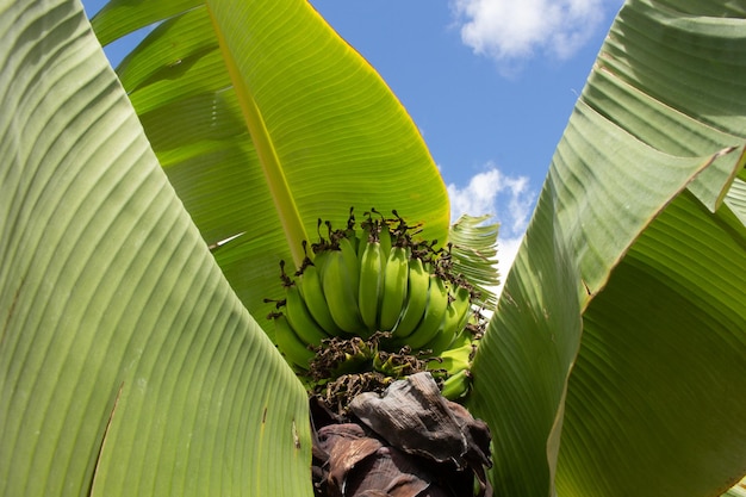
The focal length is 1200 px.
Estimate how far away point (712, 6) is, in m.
1.458
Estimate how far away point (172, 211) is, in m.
1.369
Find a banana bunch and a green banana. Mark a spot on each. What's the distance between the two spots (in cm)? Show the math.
Banana bunch: at (379, 298), depth ≈ 189.9 cm
Green banana: at (371, 284), depth ≈ 188.5 cm
Difference in the image plane ≈ 2.7 cm
Depth difference = 189.9 - 188.5 = 1.4 cm
Distance = √(difference in the image plane² + depth difference²) = √(2.7² + 1.4²) = 3.0 cm
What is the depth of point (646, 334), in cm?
165.4
